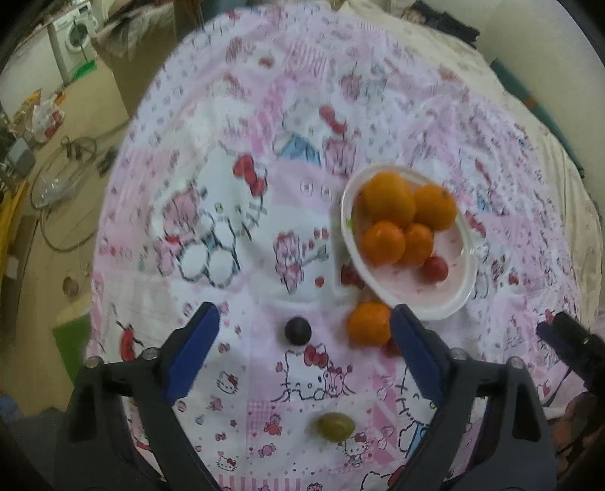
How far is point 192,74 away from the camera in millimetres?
242

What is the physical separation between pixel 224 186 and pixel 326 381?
201 millimetres

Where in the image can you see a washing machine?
[76, 38]

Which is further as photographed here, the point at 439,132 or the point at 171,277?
the point at 439,132

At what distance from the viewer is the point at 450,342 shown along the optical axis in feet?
0.713

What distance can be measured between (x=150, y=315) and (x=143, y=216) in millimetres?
103

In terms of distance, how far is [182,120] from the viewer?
0.235m

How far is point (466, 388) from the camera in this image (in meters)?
0.048

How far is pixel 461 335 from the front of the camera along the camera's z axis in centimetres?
22.1

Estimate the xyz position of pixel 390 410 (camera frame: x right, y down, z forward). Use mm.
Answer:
(85, 165, 173)

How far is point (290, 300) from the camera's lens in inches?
7.83

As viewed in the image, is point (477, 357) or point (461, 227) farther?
point (461, 227)

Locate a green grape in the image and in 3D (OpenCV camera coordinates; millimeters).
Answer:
(336, 426), at (26, 151, 146)

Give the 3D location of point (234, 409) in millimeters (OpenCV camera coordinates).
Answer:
(-55, 133, 145)

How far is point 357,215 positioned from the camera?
24.6cm

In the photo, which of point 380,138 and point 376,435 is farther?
point 380,138

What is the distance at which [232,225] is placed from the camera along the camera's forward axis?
20.0 centimetres

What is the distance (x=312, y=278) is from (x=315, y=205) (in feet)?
0.240

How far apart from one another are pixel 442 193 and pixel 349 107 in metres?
0.197

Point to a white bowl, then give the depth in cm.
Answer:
[434, 295], 23.3 cm

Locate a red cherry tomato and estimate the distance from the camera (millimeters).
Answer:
(434, 269), 231 millimeters
